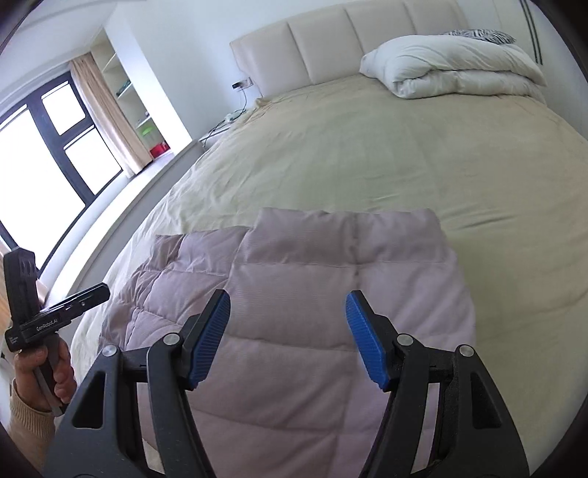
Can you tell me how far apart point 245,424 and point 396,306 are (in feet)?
0.519

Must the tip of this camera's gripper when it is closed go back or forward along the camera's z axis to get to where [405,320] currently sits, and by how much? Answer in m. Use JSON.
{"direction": "forward", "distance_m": 0.032}

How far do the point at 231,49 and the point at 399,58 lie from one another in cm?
138.8

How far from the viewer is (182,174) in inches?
61.78

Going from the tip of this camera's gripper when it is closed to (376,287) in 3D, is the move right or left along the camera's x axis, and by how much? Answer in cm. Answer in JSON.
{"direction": "right", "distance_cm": 7.6}

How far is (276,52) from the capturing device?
1.165 meters

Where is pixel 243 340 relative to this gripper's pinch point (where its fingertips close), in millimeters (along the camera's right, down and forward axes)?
(-41, 50, 54)

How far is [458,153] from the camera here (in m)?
0.346

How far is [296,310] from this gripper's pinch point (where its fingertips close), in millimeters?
66

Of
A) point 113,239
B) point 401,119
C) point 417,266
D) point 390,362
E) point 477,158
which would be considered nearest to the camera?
point 390,362

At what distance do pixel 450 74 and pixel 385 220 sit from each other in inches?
27.95

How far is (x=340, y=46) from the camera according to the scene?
3.346 feet

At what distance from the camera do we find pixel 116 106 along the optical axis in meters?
1.438

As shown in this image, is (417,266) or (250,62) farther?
(250,62)

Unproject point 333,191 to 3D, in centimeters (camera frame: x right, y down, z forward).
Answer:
(7.7, -8.7, 39.4)

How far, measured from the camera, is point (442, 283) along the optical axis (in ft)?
0.552

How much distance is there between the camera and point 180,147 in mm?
1722

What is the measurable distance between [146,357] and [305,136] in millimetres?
679

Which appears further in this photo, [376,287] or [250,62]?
[250,62]

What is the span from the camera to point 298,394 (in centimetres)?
14.5

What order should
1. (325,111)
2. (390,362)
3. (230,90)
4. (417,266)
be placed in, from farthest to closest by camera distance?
1. (230,90)
2. (325,111)
3. (417,266)
4. (390,362)

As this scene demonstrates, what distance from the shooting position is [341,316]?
0.179 meters

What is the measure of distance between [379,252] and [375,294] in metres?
0.046

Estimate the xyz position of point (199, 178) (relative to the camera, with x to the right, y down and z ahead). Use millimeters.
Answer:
(-308, -214, 725)

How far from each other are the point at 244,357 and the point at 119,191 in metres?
2.412

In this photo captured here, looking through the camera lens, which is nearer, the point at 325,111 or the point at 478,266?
the point at 478,266

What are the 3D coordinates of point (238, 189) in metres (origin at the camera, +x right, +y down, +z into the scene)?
(-0.125, -0.125, 0.543)
